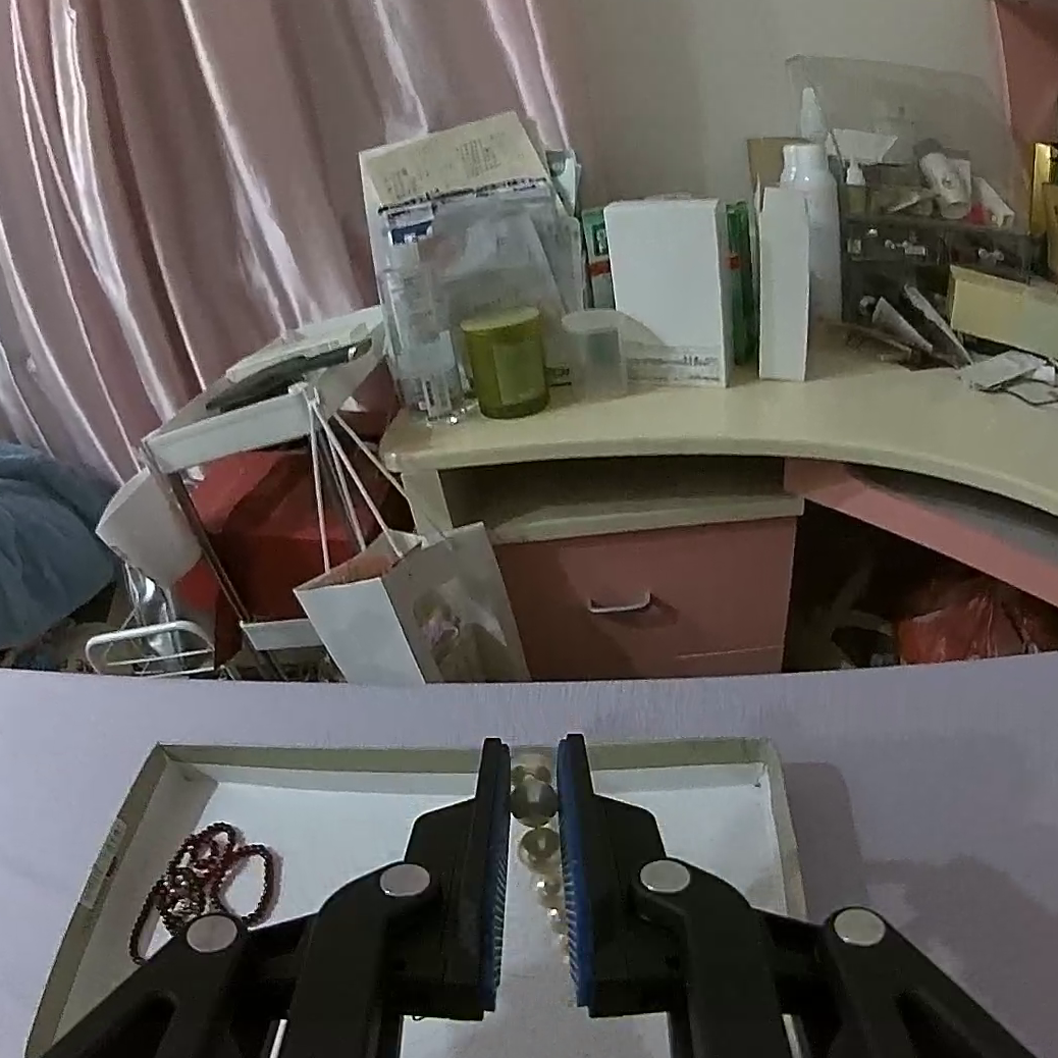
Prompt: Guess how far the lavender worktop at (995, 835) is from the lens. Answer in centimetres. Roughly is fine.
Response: Approximately 19 centimetres.

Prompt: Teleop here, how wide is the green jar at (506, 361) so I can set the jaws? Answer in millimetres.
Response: About 75 millimetres.

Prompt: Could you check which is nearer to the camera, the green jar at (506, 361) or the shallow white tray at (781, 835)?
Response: Pretty sure it's the shallow white tray.

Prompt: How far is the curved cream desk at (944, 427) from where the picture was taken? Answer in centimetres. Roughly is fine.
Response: It's 47 centimetres away.

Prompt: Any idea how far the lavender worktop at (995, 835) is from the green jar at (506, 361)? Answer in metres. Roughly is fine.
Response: I'd say 0.52 metres.

